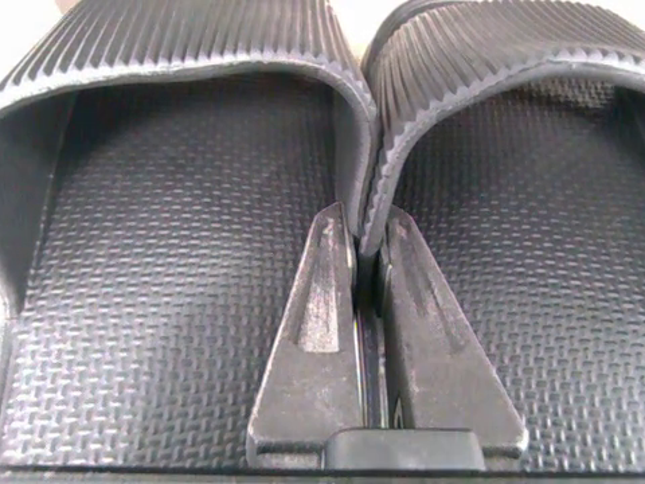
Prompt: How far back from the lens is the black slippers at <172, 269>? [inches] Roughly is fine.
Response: It's roughly 6 inches from the lens.

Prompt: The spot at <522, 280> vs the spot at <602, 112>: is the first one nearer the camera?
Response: yes

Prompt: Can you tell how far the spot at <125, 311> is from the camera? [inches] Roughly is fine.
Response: Maybe 6 inches.

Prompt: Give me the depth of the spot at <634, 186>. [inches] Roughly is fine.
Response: About 6 inches.

